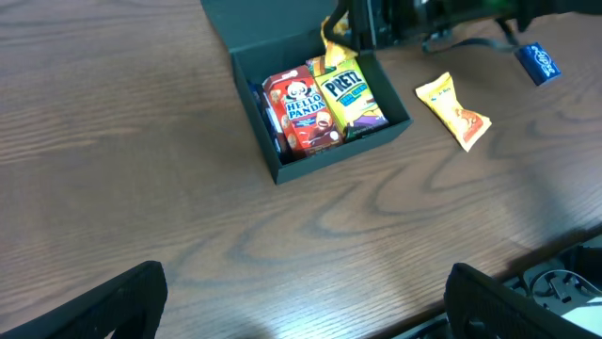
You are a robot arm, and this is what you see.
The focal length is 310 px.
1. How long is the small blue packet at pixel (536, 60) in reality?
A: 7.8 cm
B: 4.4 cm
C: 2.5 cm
A
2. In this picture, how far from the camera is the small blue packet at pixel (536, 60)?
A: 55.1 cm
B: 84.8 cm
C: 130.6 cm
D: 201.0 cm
A
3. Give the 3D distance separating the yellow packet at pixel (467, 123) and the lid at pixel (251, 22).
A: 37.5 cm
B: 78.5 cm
A
